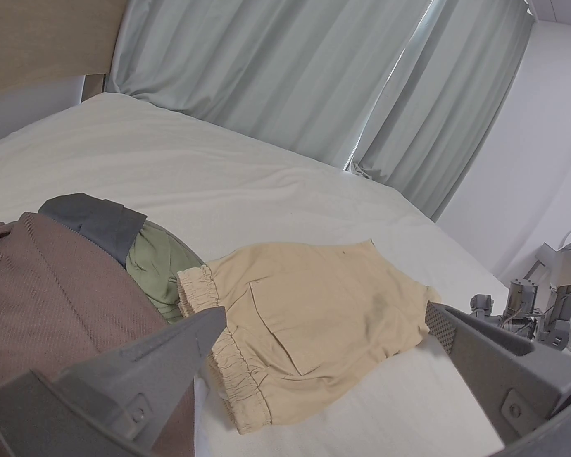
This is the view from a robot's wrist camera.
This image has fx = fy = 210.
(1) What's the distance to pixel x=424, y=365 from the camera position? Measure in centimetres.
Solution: 28.4
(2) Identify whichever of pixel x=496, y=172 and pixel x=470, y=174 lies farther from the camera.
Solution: pixel x=470, y=174
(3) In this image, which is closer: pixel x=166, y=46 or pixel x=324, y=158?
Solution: pixel x=166, y=46
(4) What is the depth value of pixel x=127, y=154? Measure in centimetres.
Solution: 44.0
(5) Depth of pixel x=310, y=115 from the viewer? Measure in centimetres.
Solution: 109.6
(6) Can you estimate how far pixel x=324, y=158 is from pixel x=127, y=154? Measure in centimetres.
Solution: 109.5
